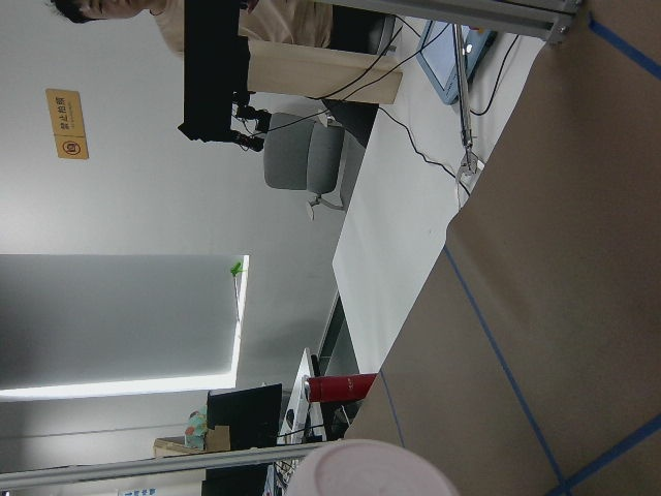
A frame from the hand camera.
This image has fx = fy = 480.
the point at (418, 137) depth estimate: 114.7 cm
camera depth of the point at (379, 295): 137.2 cm
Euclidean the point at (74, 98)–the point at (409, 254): 205.1 cm
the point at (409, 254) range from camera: 119.3 cm
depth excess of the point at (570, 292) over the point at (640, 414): 8.8 cm
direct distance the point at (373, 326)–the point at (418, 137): 56.9 cm
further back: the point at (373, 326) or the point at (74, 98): The point at (74, 98)
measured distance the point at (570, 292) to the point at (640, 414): 14.3 cm
